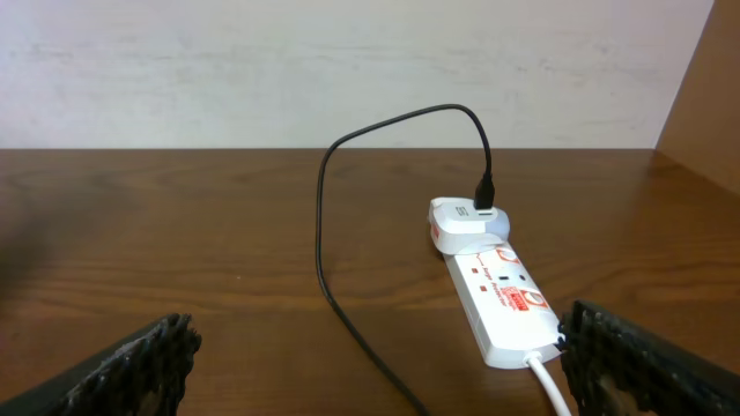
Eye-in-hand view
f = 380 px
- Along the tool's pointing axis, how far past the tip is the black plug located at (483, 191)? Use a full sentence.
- The remaining forward travel before the fingers are even with the black plug located at (483, 191) is 24.9 centimetres.
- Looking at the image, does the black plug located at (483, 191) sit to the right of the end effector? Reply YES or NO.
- YES
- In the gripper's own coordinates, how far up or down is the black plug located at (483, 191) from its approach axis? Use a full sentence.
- The up/down move of the end effector in its own frame that lines it up with the black plug located at (483, 191) is 6.0 centimetres down.
